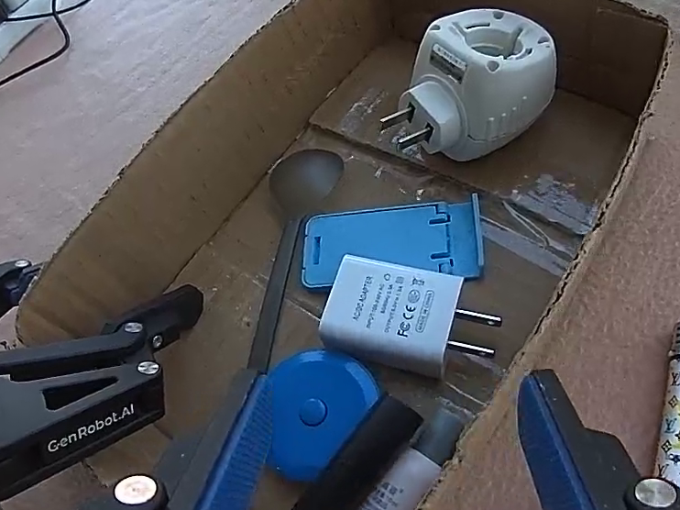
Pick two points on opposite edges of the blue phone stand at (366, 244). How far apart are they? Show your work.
Actual size ≈ 7.9 cm
Edge pixels: (300, 249), (483, 237)
Apparent size = √((483 − 300)² + (249 − 237)²) = 183 px
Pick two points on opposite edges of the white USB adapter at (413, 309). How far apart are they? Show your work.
Actual size ≈ 3.6 cm
Edge pixels: (399, 367), (424, 270)
Apparent size = √((424 − 399)² + (367 − 270)²) = 100 px
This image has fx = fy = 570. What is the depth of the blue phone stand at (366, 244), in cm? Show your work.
Depth = focal length × actual size / apparent size = 570 × 7.9 / 183 = 24.6 cm
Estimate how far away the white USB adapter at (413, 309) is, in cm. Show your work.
Depth = focal length × actual size / apparent size = 570 × 3.6 / 100 = 20.5 cm
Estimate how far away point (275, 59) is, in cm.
25.8
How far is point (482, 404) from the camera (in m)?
0.201
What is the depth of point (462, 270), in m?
0.229
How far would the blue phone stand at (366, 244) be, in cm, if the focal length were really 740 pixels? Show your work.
Depth = focal length × actual size / apparent size = 740 × 7.9 / 183 = 31.9 cm
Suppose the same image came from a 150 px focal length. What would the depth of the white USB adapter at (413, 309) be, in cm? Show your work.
Depth = focal length × actual size / apparent size = 150 × 3.6 / 100 = 5.4 cm
